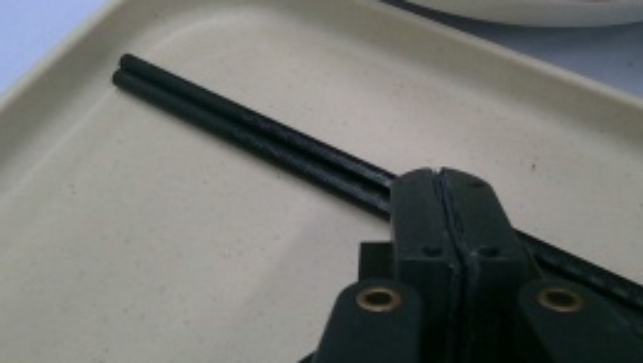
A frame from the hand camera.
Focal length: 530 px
### What's the as-the-crow-flies distance from the spot at pixel x=442, y=204 to the beige tray at x=45, y=295, in cm?
8.1 cm

### What's the as-the-crow-flies distance from the spot at pixel x=420, y=106 to the spot at pixel x=612, y=337, in cm?
8.2 cm

### What's the as-the-crow-flies distance from the spot at pixel x=116, y=332 to the spot at pixel x=273, y=158, in cm?
4.7 cm

### What's the as-the-crow-flies distance from the spot at pixel x=87, y=266 to the spot at pixel x=227, y=288, in cm?
2.9 cm

### Need the closer of the spot at pixel x=612, y=337 and the spot at pixel x=420, y=106 to the camera.
the spot at pixel x=612, y=337

